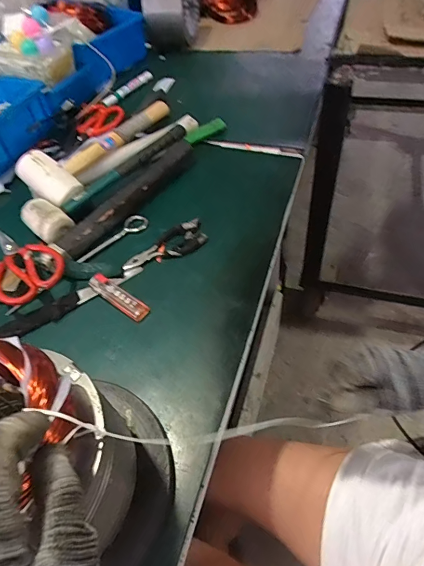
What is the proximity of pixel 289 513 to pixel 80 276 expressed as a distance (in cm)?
41.0

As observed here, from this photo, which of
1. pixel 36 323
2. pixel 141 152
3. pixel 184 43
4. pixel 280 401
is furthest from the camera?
pixel 280 401

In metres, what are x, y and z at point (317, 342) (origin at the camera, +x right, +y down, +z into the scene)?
(0.331, 0.187, 1.196)

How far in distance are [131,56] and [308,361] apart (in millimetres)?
945

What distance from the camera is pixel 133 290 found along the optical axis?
478mm

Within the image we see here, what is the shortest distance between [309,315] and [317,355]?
13.1 centimetres

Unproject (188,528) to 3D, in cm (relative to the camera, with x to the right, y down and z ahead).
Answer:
(-2.1, 21.5, 33.3)

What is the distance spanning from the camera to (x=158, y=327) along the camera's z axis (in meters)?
0.445

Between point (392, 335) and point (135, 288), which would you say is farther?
point (392, 335)

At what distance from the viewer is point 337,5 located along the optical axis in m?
0.892

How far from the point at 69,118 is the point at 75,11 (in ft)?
1.026

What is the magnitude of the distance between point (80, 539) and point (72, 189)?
1.550ft

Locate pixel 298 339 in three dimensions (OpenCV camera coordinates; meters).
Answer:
(0.272, 0.179, 1.205)

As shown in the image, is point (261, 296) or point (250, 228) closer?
point (261, 296)

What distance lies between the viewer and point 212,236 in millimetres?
523

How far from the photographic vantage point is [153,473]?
0.345 m

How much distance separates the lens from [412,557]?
1.322 ft

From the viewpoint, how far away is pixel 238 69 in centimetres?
76.9

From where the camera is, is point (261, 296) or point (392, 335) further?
point (392, 335)

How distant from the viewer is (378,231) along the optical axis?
145.1cm

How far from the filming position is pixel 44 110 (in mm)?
694

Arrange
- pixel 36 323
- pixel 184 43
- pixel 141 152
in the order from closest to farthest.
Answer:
pixel 36 323, pixel 141 152, pixel 184 43

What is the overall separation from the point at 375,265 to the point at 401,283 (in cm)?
13.0
